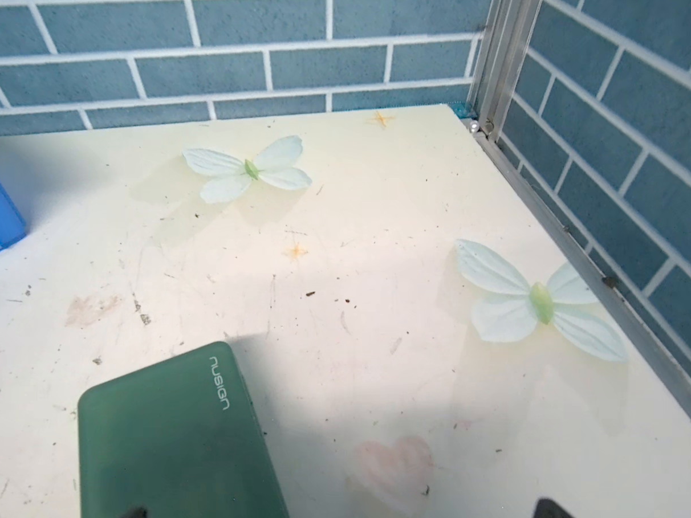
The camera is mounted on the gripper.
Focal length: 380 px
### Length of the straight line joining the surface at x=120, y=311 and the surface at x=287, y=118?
about 0.253 m

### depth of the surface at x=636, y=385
about 0.220 m

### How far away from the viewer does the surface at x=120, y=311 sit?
about 0.228 m

